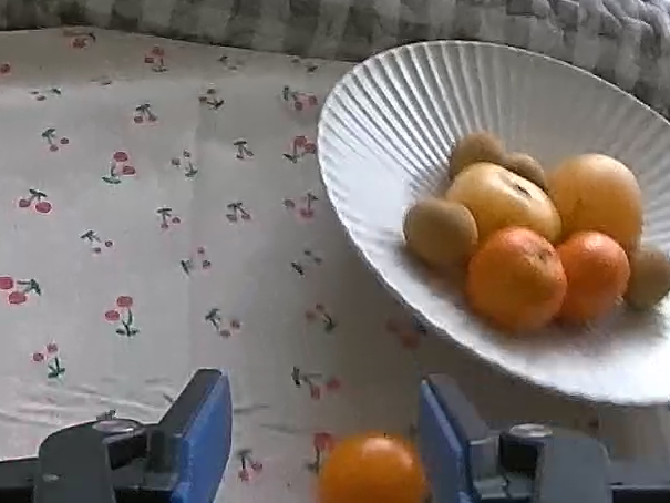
Toward the small round brown fruit at 437,227, does the white fluted paper plate at 394,117 need to move up or down in the image?
Down.
With the gripper fingers opening to 5cm, is the small round brown fruit at 437,227 narrow enough to fit between them? Answer yes or no.
Yes.
hey, quick one: if someone slid the white fluted paper plate at 394,117 over to the orange tomato at 370,478, would it be getting closer to the camera or farther from it?
Closer.
Is the orange tomato at 370,478 down or up from the small round brown fruit at 437,227 as it appears in the image?
Down.
